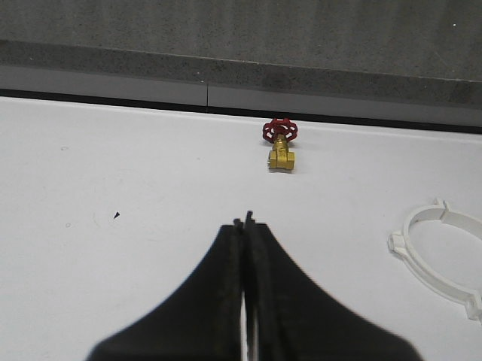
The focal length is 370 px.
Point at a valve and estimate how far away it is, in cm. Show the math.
Location: (280, 131)
Edge pixels: (280, 119), (280, 168)
Span in pixels = 168 - 119 = 49 px
Physical span ≈ 7.2 cm
Distance = focal length · physical span / span in pixels = 370 · 7.2 / 49 = 54.4 cm
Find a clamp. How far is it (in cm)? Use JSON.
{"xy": [459, 293], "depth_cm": 37.3}
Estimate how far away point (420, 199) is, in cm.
49.0
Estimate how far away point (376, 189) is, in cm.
49.9
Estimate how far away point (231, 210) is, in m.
0.450
